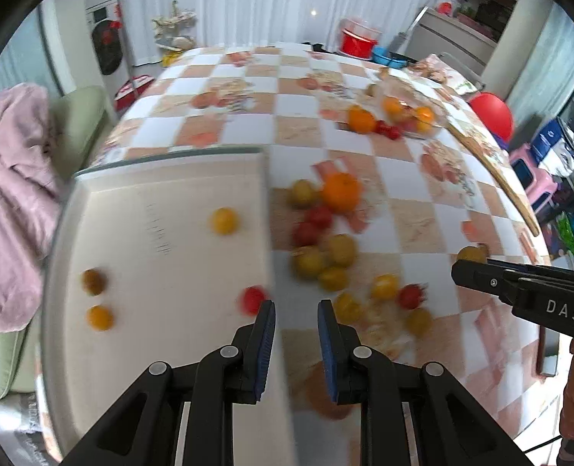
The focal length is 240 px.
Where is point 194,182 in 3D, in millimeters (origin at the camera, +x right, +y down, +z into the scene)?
(-92, -51, 219)

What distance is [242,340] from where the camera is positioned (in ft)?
0.273

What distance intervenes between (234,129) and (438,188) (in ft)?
0.888

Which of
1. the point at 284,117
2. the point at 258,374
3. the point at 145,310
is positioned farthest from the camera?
the point at 284,117

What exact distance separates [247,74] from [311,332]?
421 millimetres

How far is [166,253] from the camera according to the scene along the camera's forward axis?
18.2 centimetres

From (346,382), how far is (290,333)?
0.112m

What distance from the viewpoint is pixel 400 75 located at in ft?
1.453

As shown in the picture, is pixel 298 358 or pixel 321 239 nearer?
pixel 298 358

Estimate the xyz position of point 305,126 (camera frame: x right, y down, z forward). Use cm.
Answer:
(2.3, -14.0, 28.7)

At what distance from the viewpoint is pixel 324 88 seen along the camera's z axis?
1.144ft

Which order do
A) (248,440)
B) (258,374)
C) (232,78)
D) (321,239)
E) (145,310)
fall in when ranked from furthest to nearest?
(232,78) > (321,239) > (145,310) > (248,440) > (258,374)

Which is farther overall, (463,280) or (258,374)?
(463,280)

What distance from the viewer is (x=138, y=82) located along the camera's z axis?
101.4cm

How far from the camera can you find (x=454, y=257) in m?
0.212

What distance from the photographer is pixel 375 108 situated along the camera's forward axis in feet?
1.090

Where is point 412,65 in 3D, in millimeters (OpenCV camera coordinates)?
(701, -981, 964)

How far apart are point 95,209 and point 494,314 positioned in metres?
0.460

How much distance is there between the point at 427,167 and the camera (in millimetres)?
277

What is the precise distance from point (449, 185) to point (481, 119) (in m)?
1.089

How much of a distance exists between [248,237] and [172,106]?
26.1 centimetres

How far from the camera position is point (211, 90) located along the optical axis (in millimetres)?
322
